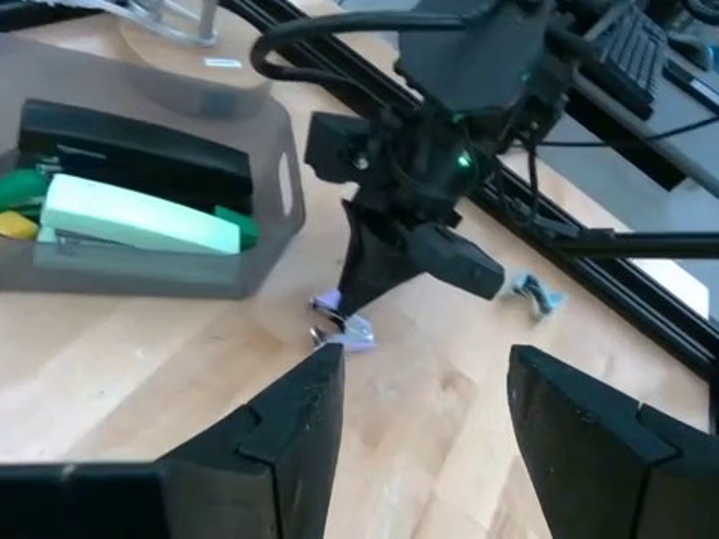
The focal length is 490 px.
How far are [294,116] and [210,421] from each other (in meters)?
0.322

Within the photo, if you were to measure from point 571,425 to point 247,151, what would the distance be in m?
0.355

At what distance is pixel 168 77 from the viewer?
0.345 m

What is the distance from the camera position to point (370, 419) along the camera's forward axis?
334mm

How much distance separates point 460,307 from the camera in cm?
43.1

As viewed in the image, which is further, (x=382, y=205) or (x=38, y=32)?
(x=38, y=32)

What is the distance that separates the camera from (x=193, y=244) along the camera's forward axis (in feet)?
1.011

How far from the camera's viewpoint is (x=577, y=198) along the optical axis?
62.0 cm

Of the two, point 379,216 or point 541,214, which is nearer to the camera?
point 379,216

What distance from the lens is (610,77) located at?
70.3 cm

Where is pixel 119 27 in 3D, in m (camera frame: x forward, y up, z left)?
(0.466, 0.229, 0.227)

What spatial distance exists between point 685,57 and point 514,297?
3.224 ft

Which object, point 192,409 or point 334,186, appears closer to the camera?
point 192,409

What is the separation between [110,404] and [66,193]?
0.122m

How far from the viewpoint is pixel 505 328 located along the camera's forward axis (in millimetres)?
438

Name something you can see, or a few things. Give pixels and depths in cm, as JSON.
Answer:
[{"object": "green-and-white stapler", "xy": [135, 217], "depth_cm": 29.2}]

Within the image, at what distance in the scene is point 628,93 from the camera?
703mm

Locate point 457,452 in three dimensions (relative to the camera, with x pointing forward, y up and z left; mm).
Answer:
(345, -132, -71)
